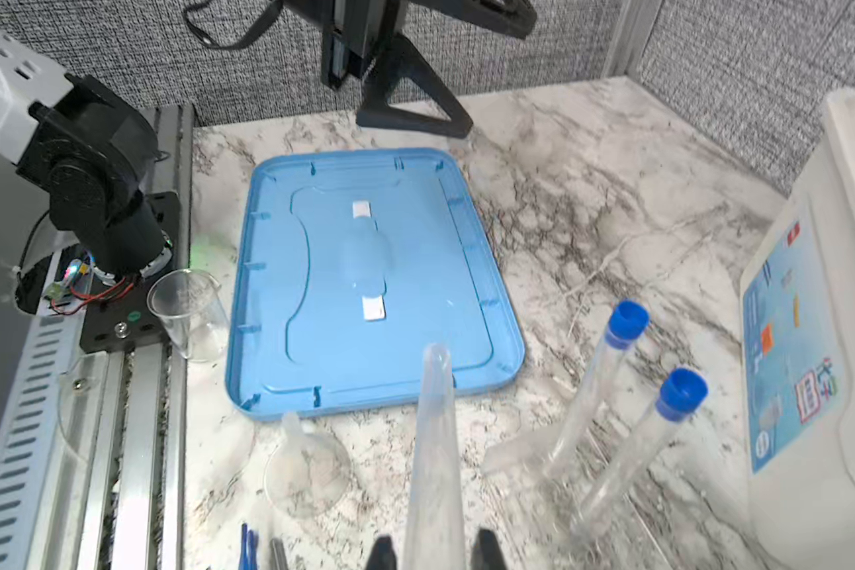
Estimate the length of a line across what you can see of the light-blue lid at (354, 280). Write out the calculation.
Physical size ≈ 25.1 cm
Endpoints: (236, 291), (497, 267)
Size in pixels = √((497 − 236)² + (291 − 267)²) = 262 px
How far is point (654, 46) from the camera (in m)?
0.760
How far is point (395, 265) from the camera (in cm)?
44.5
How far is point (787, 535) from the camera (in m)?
0.269
